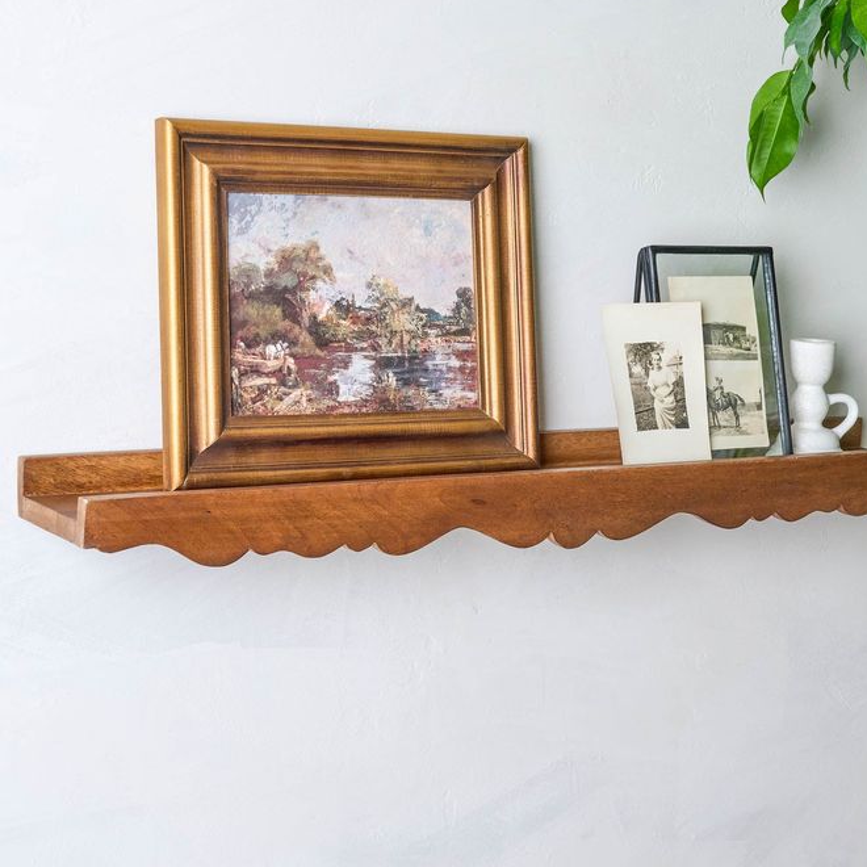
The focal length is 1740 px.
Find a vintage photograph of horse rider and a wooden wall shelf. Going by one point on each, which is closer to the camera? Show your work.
Vintage photograph of horse rider: pixel (729, 357), depth ≈ 175.5 cm
Wooden wall shelf: pixel (453, 499), depth ≈ 155.2 cm
Depths: 155.2 < 175.5
Closer to the camera: wooden wall shelf
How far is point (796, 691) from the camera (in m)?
1.863
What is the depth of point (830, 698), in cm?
187.6
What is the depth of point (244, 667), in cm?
165.8
